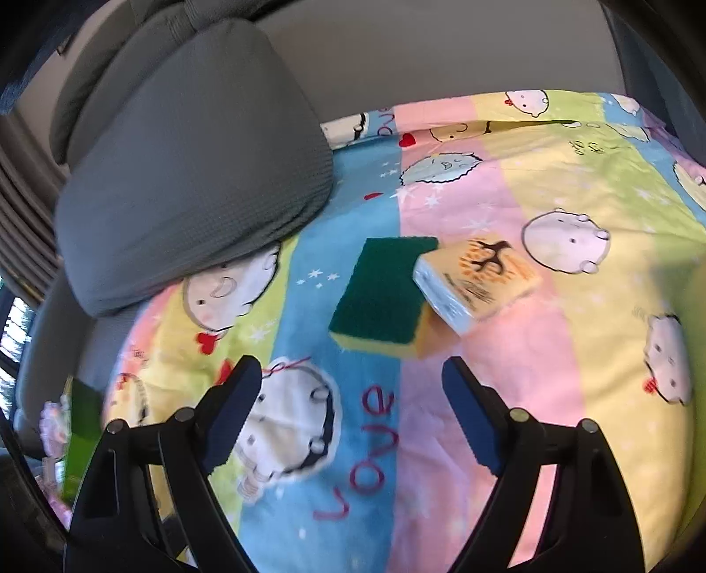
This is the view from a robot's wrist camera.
Need the closer of the point at 356,158 and the point at 358,427 to the camera. The point at 358,427.
What is the distance between the camera and the point at 155,244? I need it in cm. 27.6cm.
depth from camera for the point at 387,222
I need it in cm. 26.7cm.
checking depth order, the point at 465,255 or the point at 390,86 nearer the camera? The point at 465,255.
What distance is the point at 321,421 from the camera at? I need it in cm. 17.5cm.
